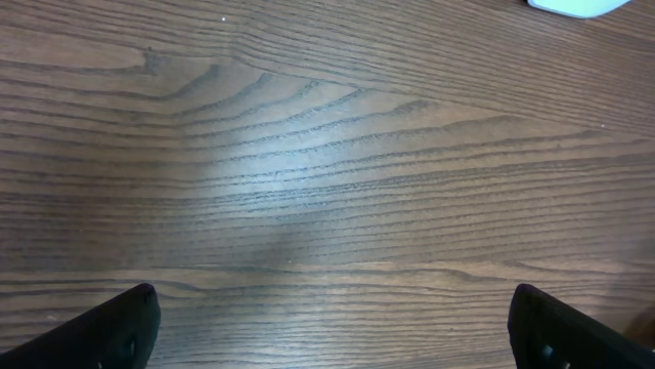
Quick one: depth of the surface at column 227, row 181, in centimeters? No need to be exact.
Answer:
20
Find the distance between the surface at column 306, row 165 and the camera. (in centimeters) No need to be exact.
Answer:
22
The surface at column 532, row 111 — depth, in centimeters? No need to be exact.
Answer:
28
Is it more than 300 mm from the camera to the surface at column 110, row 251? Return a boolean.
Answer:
False
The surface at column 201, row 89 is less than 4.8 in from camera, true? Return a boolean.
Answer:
False
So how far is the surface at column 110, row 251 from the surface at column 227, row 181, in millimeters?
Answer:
74
